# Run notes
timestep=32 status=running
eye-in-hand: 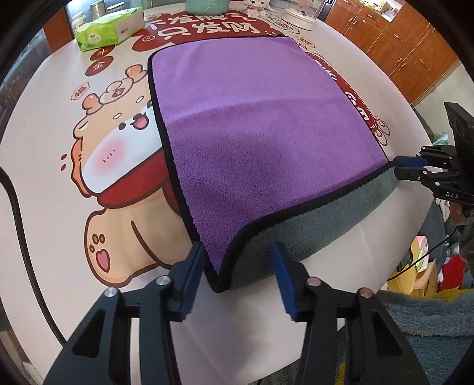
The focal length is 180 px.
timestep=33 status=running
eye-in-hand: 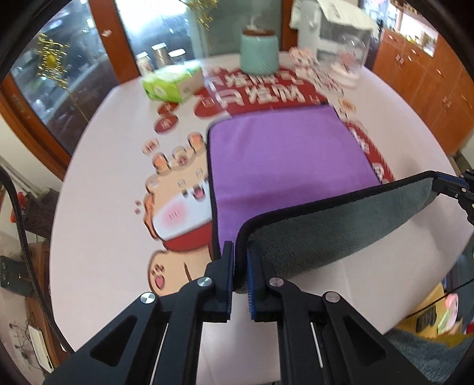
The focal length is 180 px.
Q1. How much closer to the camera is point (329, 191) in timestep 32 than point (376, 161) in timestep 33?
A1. 10.9 centimeters

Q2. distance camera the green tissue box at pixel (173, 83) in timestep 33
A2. 33.1 centimeters

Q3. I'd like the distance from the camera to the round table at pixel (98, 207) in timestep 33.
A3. 26.9 centimeters

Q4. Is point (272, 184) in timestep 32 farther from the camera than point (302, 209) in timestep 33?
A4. yes

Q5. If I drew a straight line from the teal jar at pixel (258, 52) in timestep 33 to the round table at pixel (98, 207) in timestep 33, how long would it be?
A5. 51.3 centimeters

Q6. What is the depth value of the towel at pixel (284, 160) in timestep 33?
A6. 27.7 centimeters

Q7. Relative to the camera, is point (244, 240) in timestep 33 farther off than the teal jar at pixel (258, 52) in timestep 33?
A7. no

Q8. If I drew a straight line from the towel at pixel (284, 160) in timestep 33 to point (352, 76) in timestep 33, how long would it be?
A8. 42.9 centimeters

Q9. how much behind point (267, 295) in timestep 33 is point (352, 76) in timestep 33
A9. 30.0 centimeters

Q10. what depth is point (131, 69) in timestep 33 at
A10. 49.2 centimeters

